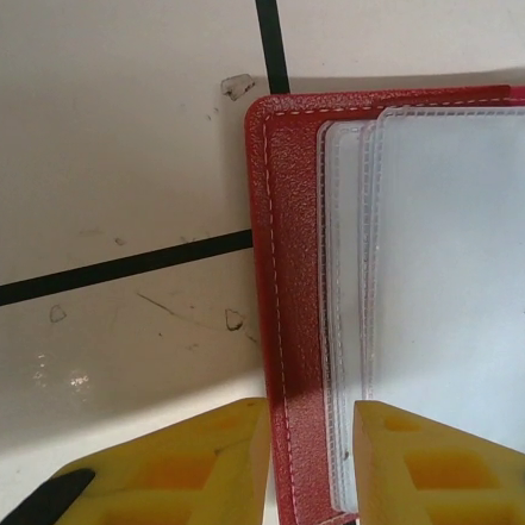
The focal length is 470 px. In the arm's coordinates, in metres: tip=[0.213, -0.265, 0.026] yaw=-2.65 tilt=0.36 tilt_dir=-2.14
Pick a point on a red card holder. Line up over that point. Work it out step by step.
Red card holder: at (285, 123)
Where the gripper would land: (295, 390)
Gap right in the image ~ -0.001 m
Gap up in the image ~ 0.057 m
Image right, in the arm's axes = (cos(yaw), sin(yaw)) = (cos(-2.65), sin(-2.65)) = (-0.882, -0.472)
Image up, in the arm's axes = (-sin(yaw), cos(yaw)) = (0.472, -0.882)
Move = gap right * image right + gap up * image up = -0.001 * (-0.882, -0.472) + 0.057 * (0.472, -0.882) = (0.028, -0.050) m
Goal = tip + move = (0.213, -0.265) + (0.028, -0.050) = (0.241, -0.315) m
Length of the move = sqrt(0.028**2 + (-0.050)**2) = 0.057 m
Lined up before the move (within 0.02 m)? 0.057 >= 0.02, so no
